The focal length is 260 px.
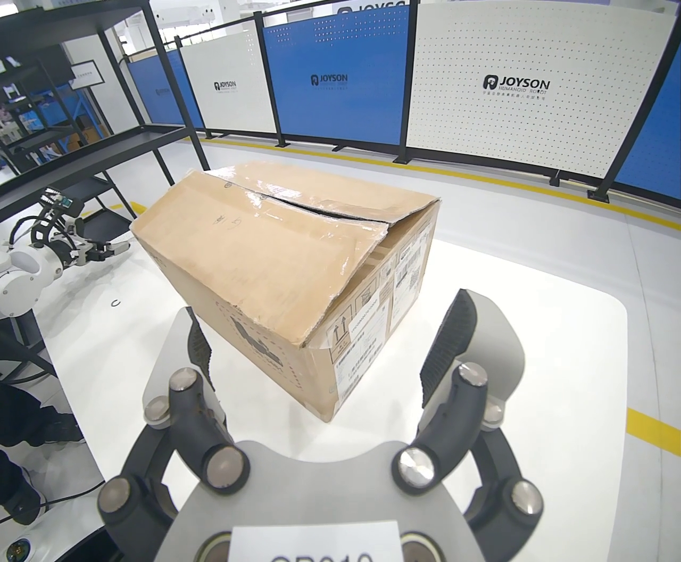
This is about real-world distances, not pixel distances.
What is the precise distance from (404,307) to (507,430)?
0.17 metres

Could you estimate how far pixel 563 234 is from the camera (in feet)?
4.71

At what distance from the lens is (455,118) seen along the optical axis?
1923mm

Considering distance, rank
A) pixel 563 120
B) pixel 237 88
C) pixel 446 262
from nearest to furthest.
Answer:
pixel 446 262, pixel 563 120, pixel 237 88

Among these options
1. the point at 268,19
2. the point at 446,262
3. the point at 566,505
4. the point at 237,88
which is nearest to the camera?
the point at 566,505

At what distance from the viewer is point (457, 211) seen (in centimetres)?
168.8

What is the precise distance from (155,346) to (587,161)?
2584 millimetres

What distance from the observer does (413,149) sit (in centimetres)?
226.2

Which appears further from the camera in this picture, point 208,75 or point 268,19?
point 208,75

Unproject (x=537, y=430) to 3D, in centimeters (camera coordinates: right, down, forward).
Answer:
(22.3, 15.3, 26.5)

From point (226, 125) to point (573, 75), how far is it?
345.7 cm

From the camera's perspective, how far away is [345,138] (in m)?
2.57

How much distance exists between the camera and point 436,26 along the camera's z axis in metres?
1.61

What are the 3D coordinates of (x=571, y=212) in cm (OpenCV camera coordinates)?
(157.6, -48.5, 157.0)

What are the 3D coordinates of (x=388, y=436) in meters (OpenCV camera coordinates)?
(0.063, 0.163, 0.280)

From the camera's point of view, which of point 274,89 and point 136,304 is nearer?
point 136,304

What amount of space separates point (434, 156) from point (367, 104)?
755mm

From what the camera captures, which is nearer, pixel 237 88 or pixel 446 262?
pixel 446 262

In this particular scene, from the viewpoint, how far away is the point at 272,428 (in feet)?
0.97

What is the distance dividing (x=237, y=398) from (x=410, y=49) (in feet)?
8.21

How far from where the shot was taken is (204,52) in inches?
104.78

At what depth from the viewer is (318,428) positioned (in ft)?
0.96

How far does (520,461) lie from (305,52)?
9.869ft
